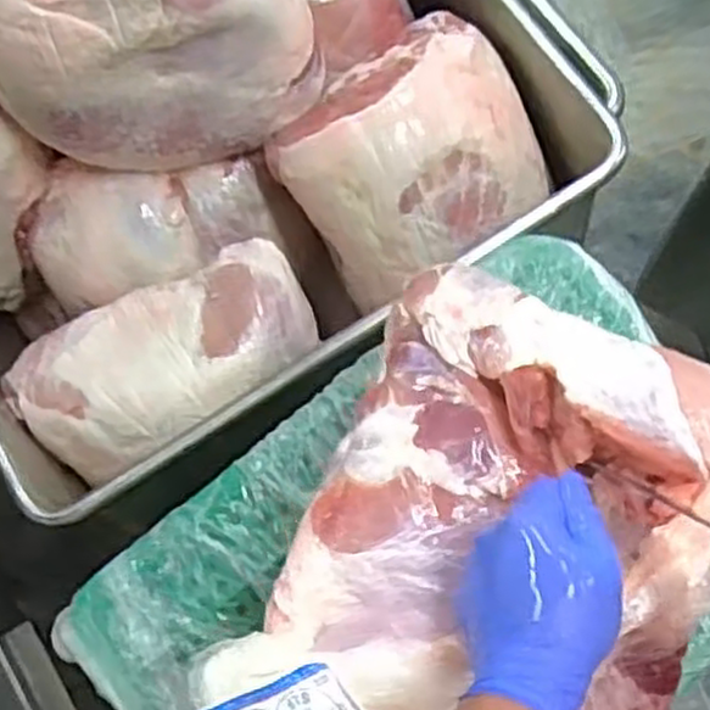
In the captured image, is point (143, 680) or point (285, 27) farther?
point (285, 27)

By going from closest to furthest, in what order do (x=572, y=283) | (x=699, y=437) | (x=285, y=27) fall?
(x=699, y=437), (x=572, y=283), (x=285, y=27)

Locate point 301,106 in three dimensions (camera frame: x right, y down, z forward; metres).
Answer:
(-0.051, -0.237, 0.935)

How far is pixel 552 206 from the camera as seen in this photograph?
2.898 feet

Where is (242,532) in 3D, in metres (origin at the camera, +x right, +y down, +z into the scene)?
(-0.088, 0.139, 0.711)

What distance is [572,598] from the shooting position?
1.457 ft

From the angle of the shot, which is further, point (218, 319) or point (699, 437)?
point (218, 319)

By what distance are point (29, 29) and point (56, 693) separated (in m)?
0.73

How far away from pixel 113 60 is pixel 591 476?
0.55m

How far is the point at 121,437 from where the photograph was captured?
0.93 metres

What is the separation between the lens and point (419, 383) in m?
0.57

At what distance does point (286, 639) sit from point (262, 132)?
0.57 m

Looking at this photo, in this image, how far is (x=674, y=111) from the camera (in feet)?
5.30

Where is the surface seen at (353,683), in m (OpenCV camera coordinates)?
(-0.001, 0.181, 0.488)

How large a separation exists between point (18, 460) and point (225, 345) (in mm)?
223

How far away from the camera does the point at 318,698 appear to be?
48.8cm

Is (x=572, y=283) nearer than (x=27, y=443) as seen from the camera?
Yes

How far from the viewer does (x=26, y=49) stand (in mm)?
838

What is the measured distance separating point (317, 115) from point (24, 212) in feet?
1.06

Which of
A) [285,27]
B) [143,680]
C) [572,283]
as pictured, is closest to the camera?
[143,680]

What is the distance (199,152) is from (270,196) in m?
0.09

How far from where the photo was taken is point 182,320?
0.91 meters

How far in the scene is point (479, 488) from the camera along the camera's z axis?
0.55 meters
